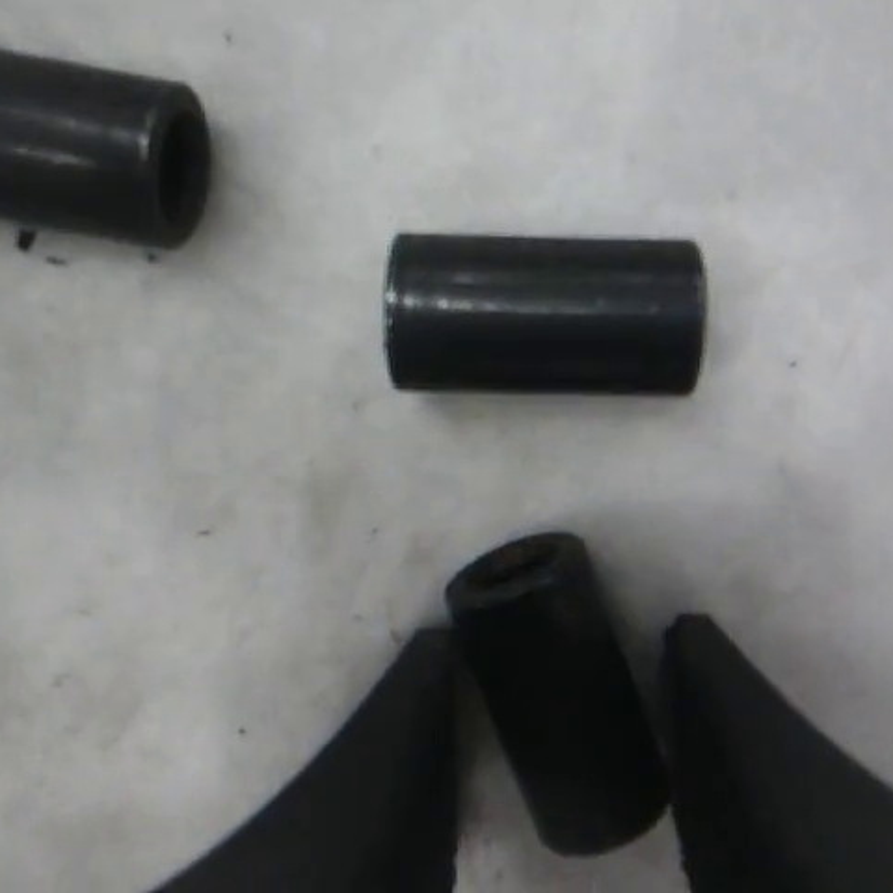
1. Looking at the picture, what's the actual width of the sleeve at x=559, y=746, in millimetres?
17 millimetres
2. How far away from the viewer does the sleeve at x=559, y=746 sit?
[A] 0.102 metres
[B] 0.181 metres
[A]
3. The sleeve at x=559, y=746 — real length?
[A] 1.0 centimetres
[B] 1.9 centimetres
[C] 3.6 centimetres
[C]
